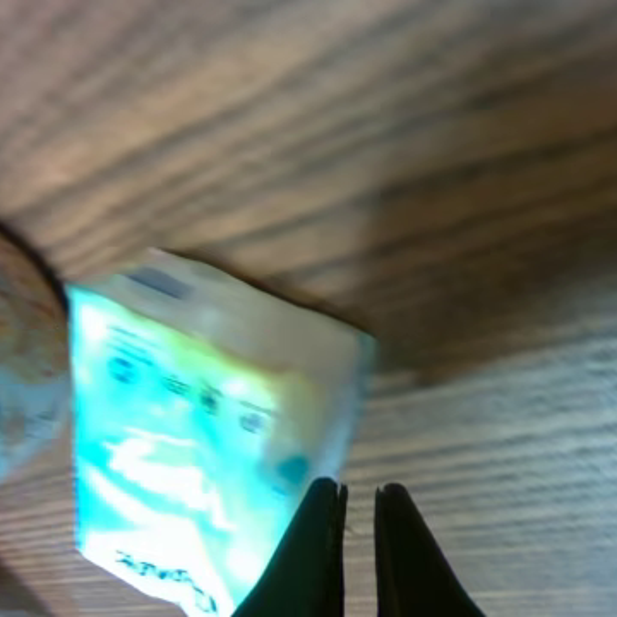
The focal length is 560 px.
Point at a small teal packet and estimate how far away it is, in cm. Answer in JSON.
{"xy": [218, 374], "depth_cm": 9.5}
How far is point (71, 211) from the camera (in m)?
0.120
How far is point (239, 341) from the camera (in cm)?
9.8
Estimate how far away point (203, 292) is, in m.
0.108
